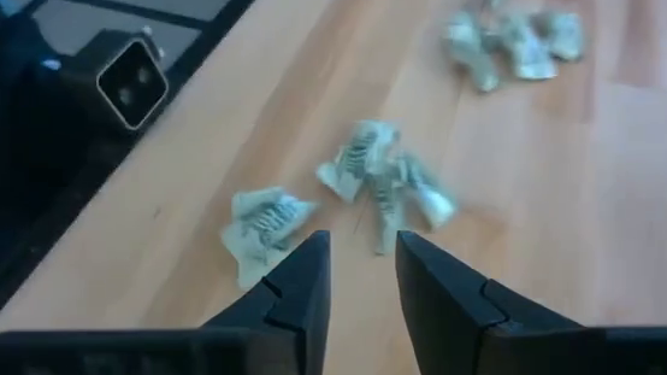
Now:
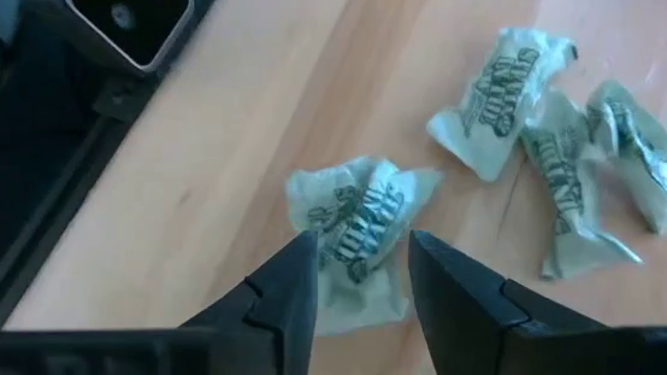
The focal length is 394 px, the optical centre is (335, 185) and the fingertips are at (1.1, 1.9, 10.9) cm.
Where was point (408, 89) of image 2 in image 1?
[306, 150]
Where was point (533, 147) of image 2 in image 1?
[373, 184]
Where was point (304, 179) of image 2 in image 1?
[243, 195]
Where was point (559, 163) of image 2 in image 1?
[382, 190]
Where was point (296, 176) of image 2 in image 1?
[238, 194]
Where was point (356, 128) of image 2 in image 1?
[275, 170]
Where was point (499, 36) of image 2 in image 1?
[356, 124]
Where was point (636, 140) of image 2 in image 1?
[415, 177]
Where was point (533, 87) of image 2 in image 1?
[374, 152]
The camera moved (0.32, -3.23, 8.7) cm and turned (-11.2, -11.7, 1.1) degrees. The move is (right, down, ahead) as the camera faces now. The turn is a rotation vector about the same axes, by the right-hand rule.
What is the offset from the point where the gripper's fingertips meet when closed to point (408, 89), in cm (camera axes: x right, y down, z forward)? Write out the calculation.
In image 1: (306, 150)
Lens distortion: small
Corrected for the turn = (306, 150) rotated by (11.2, 11.7, -1.1) degrees = (386, 69)
Shift in x = 386 − 408 = -22 px
Pixels from centre = 386 − 335 = 51 px
Depth = (focal length × move right − pixels from centre × move ahead) ÷ shift = (394 × 0.32 − 51 × 8.7) ÷ (-22) = (126.08 − 443.7) ÷ (-22) = -317.62 ÷ (-22) = 14.4 cm
Right of the camera = (x − centre x) × depth ÷ focal length = (408 − 335) × 14.4 ÷ 394 = 2.7 cm
Down from the camera = (y − centre y) × depth ÷ focal length = (89 − 185) × 14.4 ÷ 394 = -3.5 cm
Offset = (right, down, depth) − fingertips = (2.7, -3.5, 14.4) − (1.1, 1.9, 10.9) = (1.6, -5.4, 3.5) cm
Between the fingers? no
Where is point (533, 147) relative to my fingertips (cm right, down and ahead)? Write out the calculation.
In image 1: (373, 184)
Lens distortion: small
Corrected for the turn = (373, 184) rotated by (11.2, 11.7, -1.1) degrees = (458, 102)
Shift in x = 458 − 533 = -75 px
Pixels from centre = 458 − 335 = 123 px
Depth = (focal length × move right − pixels from centre × move ahead) ÷ shift = (394 × 0.32 − 123 × 8.7) ÷ (-75) = (126.08 − 1070.1) ÷ (-75) = -944.02 ÷ (-75) = 12.6 cm
Right of the camera = (x − centre x) × depth ÷ focal length = (533 − 335) × 12.6 ÷ 394 = 6.3 cm
Down from the camera = (y − centre y) × depth ÷ focal length = (147 − 185) × 12.6 ÷ 394 = -1.2 cm
Offset = (right, down, depth) − fingertips = (6.3, -1.2, 12.6) − (1.1, 1.9, 10.9) = (5.2, -3.1, 1.7) cm
Between the fingers? no
